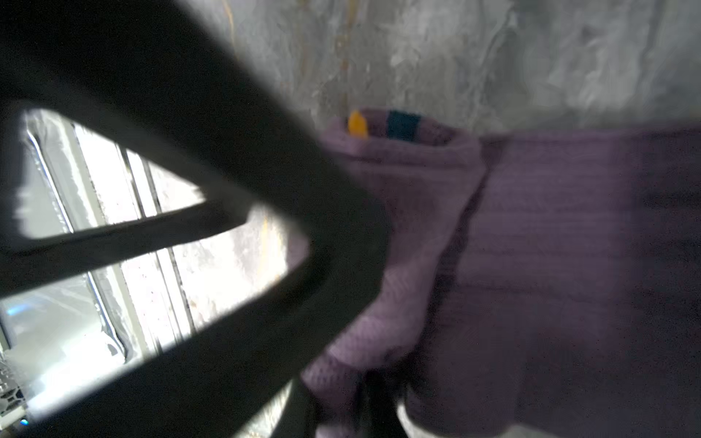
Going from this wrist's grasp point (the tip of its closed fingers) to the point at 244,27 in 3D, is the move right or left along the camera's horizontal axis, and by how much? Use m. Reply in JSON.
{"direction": "left", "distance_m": 0.030}

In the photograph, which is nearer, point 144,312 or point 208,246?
point 208,246

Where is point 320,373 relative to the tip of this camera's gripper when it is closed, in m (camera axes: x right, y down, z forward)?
(-0.004, -0.012, -0.031)

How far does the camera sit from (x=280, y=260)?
0.338ft

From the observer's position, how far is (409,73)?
6.5 cm

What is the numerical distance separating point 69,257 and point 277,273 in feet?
0.20

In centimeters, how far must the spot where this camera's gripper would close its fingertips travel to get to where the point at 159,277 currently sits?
12.0

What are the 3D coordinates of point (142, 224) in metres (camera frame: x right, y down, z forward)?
(-0.057, 0.003, 0.071)

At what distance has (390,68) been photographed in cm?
6.7

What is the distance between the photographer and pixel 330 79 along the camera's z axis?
0.245 ft

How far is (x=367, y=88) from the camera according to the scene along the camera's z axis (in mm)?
71

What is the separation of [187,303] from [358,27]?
6.13 inches

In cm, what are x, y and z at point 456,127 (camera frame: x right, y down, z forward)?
(3.1, -2.1, 6.4)

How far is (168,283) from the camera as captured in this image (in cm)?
14.5

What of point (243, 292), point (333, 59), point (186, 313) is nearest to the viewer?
point (333, 59)

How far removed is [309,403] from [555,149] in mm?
81

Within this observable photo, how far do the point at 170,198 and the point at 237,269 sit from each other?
5.0 centimetres

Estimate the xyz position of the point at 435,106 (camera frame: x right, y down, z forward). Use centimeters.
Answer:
(2.6, -2.6, 6.5)

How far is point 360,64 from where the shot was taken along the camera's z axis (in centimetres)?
7.0

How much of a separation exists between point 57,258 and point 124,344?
6.47 inches

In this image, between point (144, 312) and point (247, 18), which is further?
point (144, 312)

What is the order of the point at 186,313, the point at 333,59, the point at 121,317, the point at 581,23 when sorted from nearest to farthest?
the point at 581,23 → the point at 333,59 → the point at 186,313 → the point at 121,317

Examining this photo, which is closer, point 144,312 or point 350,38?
point 350,38

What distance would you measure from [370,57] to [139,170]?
0.13 meters

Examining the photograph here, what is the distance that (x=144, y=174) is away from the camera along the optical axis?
0.13m

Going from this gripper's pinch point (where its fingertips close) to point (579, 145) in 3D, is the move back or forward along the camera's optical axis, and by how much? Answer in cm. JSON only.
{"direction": "back", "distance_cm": 4.1}

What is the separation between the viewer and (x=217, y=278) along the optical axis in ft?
0.41
